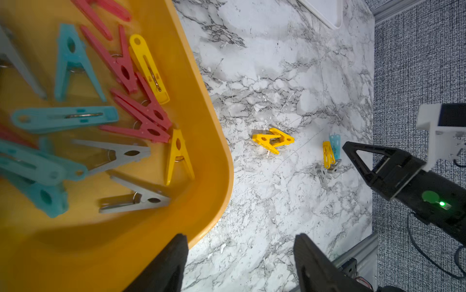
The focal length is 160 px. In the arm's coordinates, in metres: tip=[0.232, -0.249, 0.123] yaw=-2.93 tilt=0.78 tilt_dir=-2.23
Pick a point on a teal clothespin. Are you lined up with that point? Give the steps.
Teal clothespin: pixel (47, 120)
Going straight down, the gripper lands at: (186, 203)
Error right in the picture: about -0.095 m
Error up in the picture: about 0.071 m
Picture right, in the arm's axes = (cos(yaw), sin(yaw)) = (cos(-2.93), sin(-2.93)) = (-0.978, -0.210)
Picture up, in the arm's axes = (-sin(yaw), cos(yaw)) = (0.210, -0.978)
Move = error right * picture right + error up * picture up = -0.095 * (-0.978, -0.210) + 0.071 * (0.210, -0.978) = (0.108, -0.049) m
New position = tip + move = (0.232, -0.249) + (0.108, -0.049) = (0.340, -0.298) m
Length of the move = sqrt(0.108^2 + (-0.049)^2) = 0.119 m
Lined up (within 0.02 m)? 0.119 >= 0.02, so no
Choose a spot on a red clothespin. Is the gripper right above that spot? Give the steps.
Red clothespin: pixel (120, 14)
Going straight down, the gripper lands at: (186, 203)
Error right in the picture: about -0.053 m
Error up in the picture: about 0.162 m
Picture right, in the arm's axes = (cos(yaw), sin(yaw)) = (cos(-2.93), sin(-2.93)) = (-0.978, -0.210)
Picture up, in the arm's axes = (-sin(yaw), cos(yaw)) = (0.210, -0.978)
Move = error right * picture right + error up * picture up = -0.053 * (-0.978, -0.210) + 0.162 * (0.210, -0.978) = (0.086, -0.147) m
New position = tip + move = (0.232, -0.249) + (0.086, -0.147) = (0.318, -0.396) m
Length of the move = sqrt(0.086^2 + (-0.147)^2) = 0.170 m
Lined up (within 0.02 m)? 0.170 >= 0.02, so no
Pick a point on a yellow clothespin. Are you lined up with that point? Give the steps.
Yellow clothespin: pixel (144, 63)
Going straight down, the gripper lands at: (186, 203)
Error right in the picture: about -0.036 m
Error up in the picture: about 0.121 m
Picture right, in the arm's axes = (cos(yaw), sin(yaw)) = (cos(-2.93), sin(-2.93)) = (-0.978, -0.210)
Picture up, in the arm's axes = (-sin(yaw), cos(yaw)) = (0.210, -0.978)
Move = error right * picture right + error up * picture up = -0.036 * (-0.978, -0.210) + 0.121 * (0.210, -0.978) = (0.061, -0.111) m
New position = tip + move = (0.232, -0.249) + (0.061, -0.111) = (0.293, -0.360) m
Length of the move = sqrt(0.061^2 + (-0.111)^2) = 0.127 m
Lined up (within 0.02 m)? 0.127 >= 0.02, so no
